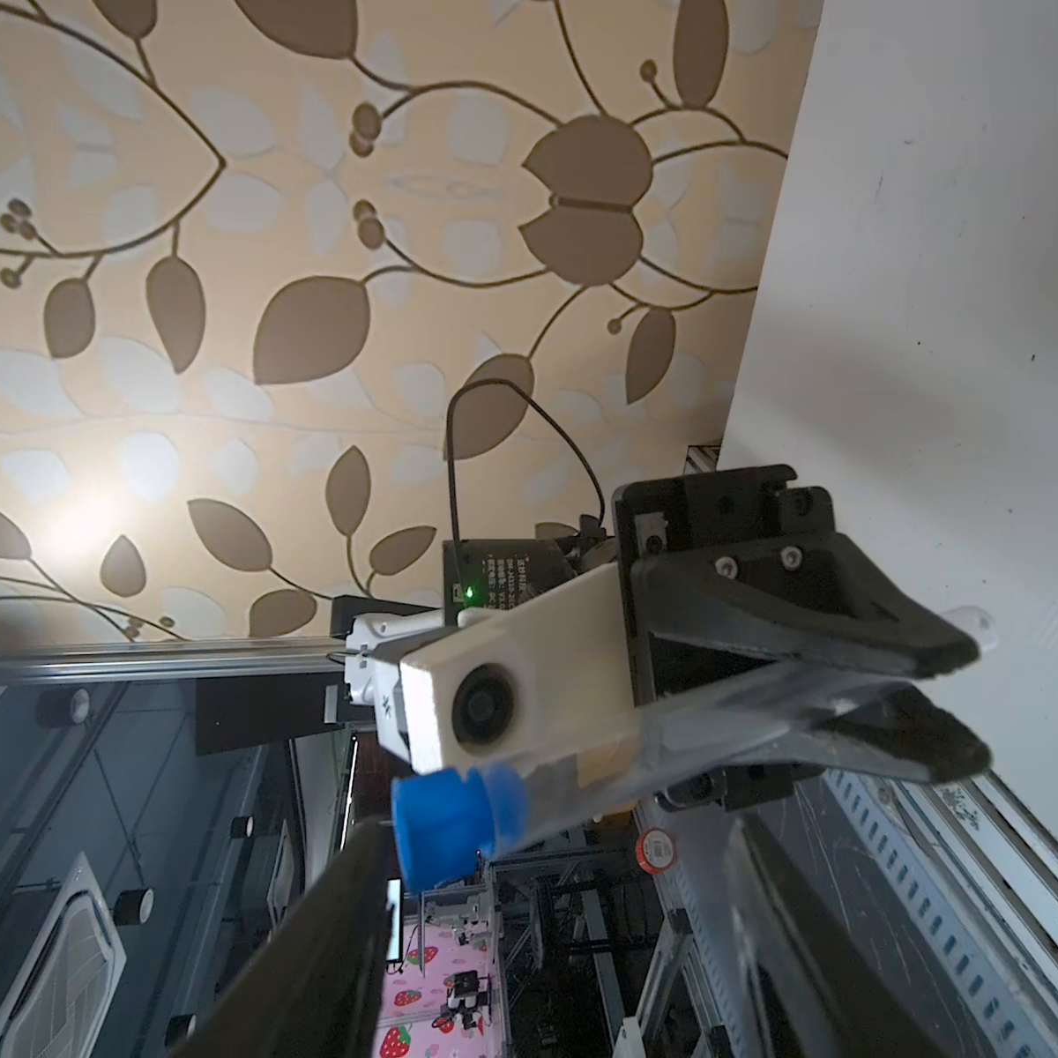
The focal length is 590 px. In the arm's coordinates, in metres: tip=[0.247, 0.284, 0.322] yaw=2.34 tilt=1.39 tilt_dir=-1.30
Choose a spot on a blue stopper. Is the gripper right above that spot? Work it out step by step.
Blue stopper: at (449, 824)
Where the gripper would land: (548, 856)
Gap right in the image: about -0.003 m
Gap up in the image: about 0.004 m
Image right, in the arm's axes = (cos(yaw), sin(yaw)) = (cos(2.34), sin(2.34)) = (-0.696, 0.718)
Image up, in the arm's axes = (-sin(yaw), cos(yaw)) = (-0.718, -0.696)
Move = gap right * image right + gap up * image up = -0.003 * (-0.696, 0.718) + 0.004 * (-0.718, -0.696) = (-0.001, -0.005) m
New position = tip + move = (0.247, 0.284) + (-0.001, -0.005) = (0.246, 0.279) m
Distance to move = sqrt((-0.001)^2 + (-0.005)^2) = 0.005 m
Lined up (within 0.02 m)? 0.005 < 0.02, so yes
